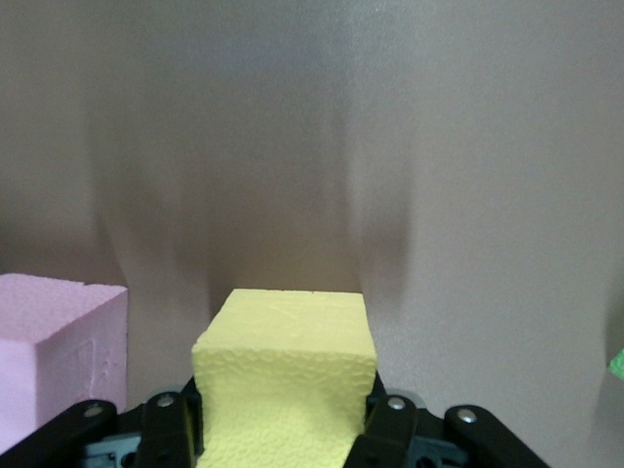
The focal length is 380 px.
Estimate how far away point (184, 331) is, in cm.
18.2
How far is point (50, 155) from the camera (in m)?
0.170
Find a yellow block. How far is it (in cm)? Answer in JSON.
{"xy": [285, 360], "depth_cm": 11.7}
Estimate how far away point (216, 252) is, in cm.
17.6
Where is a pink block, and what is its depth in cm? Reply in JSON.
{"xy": [63, 329], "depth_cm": 13.5}
